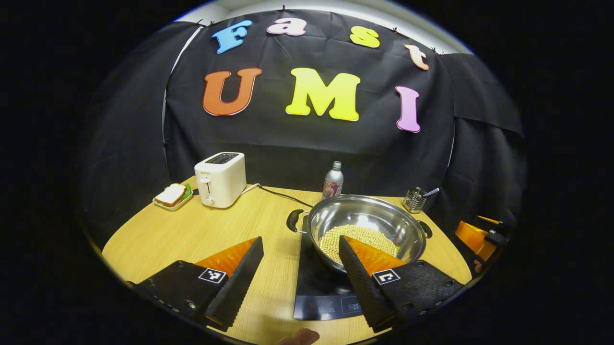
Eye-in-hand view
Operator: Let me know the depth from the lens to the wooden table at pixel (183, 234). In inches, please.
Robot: 11.3
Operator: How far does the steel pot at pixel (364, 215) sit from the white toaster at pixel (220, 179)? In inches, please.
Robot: 16.7
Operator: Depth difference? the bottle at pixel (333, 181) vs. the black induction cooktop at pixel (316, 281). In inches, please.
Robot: 10.1
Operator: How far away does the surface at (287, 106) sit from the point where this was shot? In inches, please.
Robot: 24.8
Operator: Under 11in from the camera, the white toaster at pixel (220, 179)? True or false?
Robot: False.
